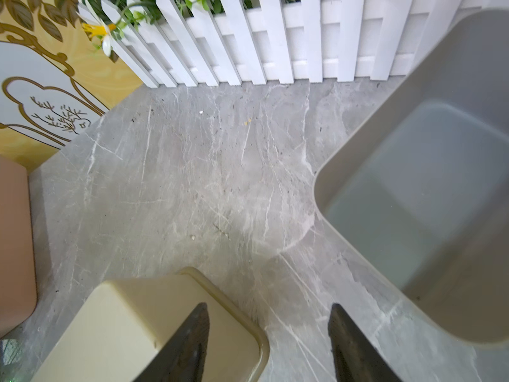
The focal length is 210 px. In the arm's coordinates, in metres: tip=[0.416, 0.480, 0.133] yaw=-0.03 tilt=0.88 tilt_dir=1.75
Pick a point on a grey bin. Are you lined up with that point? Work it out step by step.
Grey bin: pixel (449, 198)
Going straight down, the gripper lands at: (296, 299)
Error right in the picture ~ 0.147 m
Error up in the picture ~ 0.082 m
Picture right, in the arm's axes = (cos(yaw), sin(yaw)) = (cos(-0.03), sin(-0.03)) = (1.000, -0.030)
Picture up, in the arm's axes = (-sin(yaw), cos(yaw)) = (0.030, 1.000)
Move = error right * picture right + error up * picture up = 0.147 * (1.000, -0.030) + 0.082 * (0.030, 1.000) = (0.149, 0.078) m
Goal = tip + move = (0.416, 0.480) + (0.149, 0.078) = (0.565, 0.558) m
Distance to move = sqrt(0.149**2 + 0.078**2) = 0.168 m
Lined up (within 0.02 m)? 0.168 >= 0.02, so no
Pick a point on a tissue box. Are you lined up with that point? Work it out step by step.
Tissue box: pixel (138, 324)
Going straight down, the gripper lands at: (296, 299)
Error right in the picture ~ -0.091 m
Error up in the picture ~ -0.012 m
Picture right, in the arm's axes = (cos(yaw), sin(yaw)) = (cos(-0.03), sin(-0.03)) = (1.000, -0.030)
Picture up, in the arm's axes = (-sin(yaw), cos(yaw)) = (0.030, 1.000)
Move = error right * picture right + error up * picture up = -0.091 * (1.000, -0.030) + (-0.012) * (0.030, 1.000) = (-0.091, -0.009) m
Goal = tip + move = (0.416, 0.480) + (-0.091, -0.009) = (0.325, 0.471) m
Distance to move = sqrt((-0.091)**2 + (-0.009)**2) = 0.091 m
Lined up (within 0.02 m)? 0.091 >= 0.02, so no
